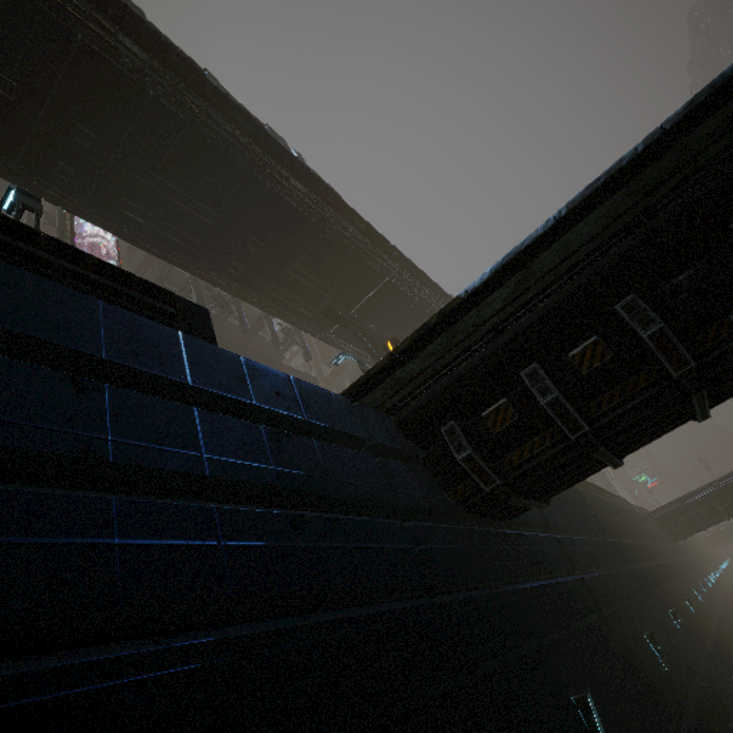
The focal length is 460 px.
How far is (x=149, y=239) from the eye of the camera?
1560 centimetres

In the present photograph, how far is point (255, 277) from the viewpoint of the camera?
60.2 feet

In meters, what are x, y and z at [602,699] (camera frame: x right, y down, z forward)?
(3.63, 5.14, 6.87)

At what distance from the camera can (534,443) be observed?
619 cm

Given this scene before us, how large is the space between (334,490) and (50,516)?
2699 millimetres

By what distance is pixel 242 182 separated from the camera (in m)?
15.4

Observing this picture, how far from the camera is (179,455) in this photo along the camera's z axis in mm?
3392

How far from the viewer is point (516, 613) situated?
19.8ft

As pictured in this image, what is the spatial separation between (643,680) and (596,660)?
89.8 inches

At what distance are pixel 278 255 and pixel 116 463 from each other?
1595 centimetres

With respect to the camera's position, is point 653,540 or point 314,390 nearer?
point 314,390

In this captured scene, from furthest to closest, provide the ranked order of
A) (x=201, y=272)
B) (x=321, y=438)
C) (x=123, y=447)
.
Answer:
(x=201, y=272), (x=321, y=438), (x=123, y=447)

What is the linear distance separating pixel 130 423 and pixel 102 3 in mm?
13404

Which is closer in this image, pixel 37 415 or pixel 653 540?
pixel 37 415

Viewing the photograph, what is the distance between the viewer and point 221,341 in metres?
25.2

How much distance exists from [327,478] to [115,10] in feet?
44.7

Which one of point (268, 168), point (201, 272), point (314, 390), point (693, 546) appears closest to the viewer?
point (314, 390)

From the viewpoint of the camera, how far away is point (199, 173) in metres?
14.7

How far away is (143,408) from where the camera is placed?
3431 mm

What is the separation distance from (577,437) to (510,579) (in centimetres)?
249

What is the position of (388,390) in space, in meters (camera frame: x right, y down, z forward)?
(0.33, 0.38, 7.10)

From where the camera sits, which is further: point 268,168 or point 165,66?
point 268,168

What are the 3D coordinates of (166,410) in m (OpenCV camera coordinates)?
(-1.62, 0.36, 3.60)
